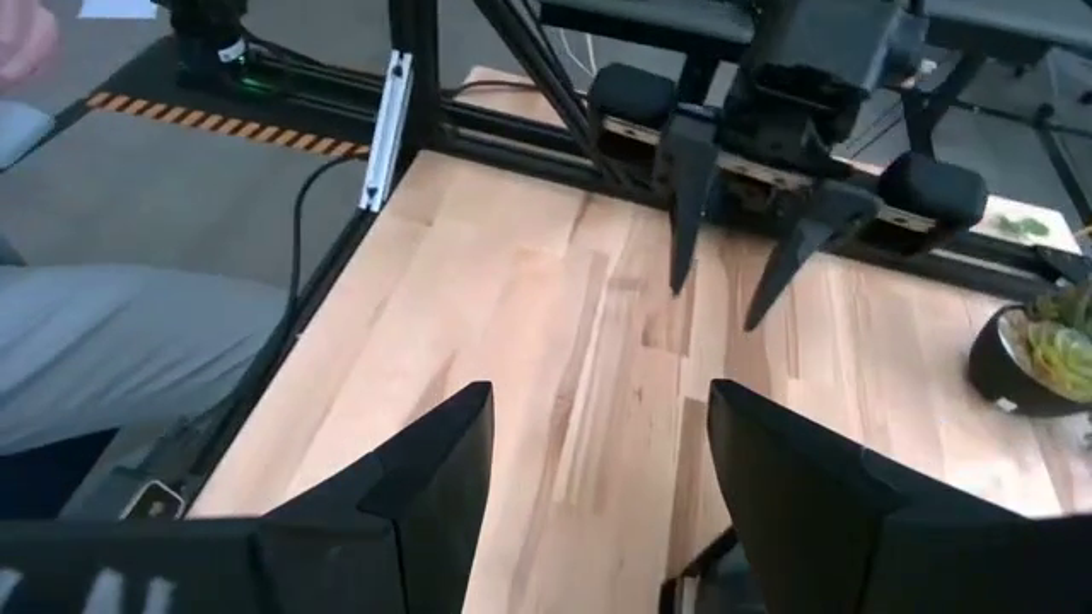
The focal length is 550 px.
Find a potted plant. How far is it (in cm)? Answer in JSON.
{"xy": [1029, 365], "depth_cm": 44.7}
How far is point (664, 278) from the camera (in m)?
0.536
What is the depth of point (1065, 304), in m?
0.462
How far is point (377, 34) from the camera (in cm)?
225.0
